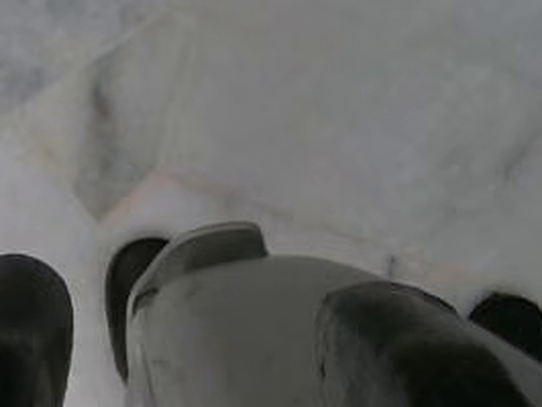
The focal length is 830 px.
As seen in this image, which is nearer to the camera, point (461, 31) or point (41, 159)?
point (41, 159)

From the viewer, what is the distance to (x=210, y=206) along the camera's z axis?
0.63 m

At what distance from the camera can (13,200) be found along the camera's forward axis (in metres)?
0.60

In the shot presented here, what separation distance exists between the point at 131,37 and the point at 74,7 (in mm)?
47

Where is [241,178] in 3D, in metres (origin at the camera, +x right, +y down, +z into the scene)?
(-0.024, -0.018, 0.633)

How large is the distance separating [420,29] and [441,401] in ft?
2.01

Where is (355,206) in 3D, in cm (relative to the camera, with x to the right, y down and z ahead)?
(6.2, 0.4, 65.2)

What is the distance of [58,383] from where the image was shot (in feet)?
0.27

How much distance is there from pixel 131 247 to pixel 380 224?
0.623 feet

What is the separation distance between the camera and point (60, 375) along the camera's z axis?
83 millimetres

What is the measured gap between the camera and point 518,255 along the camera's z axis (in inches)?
26.72

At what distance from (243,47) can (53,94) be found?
144mm

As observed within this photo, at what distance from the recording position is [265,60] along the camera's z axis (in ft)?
2.08

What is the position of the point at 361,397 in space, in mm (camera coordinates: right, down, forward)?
(9, 20, 87)

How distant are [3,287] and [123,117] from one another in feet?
1.77

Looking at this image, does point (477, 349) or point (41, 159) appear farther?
point (41, 159)

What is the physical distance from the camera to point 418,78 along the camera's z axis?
660mm

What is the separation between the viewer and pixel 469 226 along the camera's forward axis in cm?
67.0

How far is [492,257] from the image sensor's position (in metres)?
0.68

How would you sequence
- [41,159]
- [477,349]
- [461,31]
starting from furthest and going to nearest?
[461,31]
[41,159]
[477,349]

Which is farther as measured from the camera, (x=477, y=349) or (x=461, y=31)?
(x=461, y=31)

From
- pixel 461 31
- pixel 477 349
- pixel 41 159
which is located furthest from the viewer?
pixel 461 31

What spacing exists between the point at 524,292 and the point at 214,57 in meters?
0.30
